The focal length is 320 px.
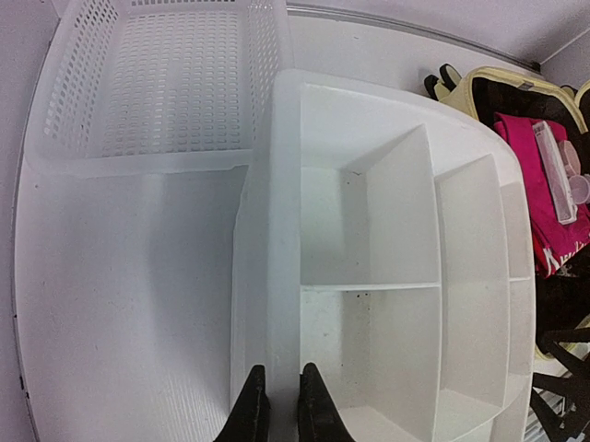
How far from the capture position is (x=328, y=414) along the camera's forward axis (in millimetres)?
64

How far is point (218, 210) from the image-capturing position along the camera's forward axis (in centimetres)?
34.5

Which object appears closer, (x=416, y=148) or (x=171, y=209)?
(x=416, y=148)

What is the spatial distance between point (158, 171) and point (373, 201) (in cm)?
17.0

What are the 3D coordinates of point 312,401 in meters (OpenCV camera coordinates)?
(0.006, 0.047, 0.070)

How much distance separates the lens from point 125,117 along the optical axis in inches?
13.41

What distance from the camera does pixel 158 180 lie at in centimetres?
33.7

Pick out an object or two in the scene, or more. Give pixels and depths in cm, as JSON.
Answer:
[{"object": "pink cloth", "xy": [539, 184], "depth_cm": 36.0}]

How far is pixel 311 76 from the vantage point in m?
0.10

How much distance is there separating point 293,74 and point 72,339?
0.35m

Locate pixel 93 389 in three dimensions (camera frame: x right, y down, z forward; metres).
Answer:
(-0.216, 0.193, 0.269)

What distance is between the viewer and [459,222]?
0.17m

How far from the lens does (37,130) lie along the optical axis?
22.2 centimetres

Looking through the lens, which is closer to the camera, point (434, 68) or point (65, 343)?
point (65, 343)

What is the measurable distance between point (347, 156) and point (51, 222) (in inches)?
13.48

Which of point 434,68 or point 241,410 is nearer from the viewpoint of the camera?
point 241,410

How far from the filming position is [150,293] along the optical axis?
31.0cm

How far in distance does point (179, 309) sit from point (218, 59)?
1.053ft
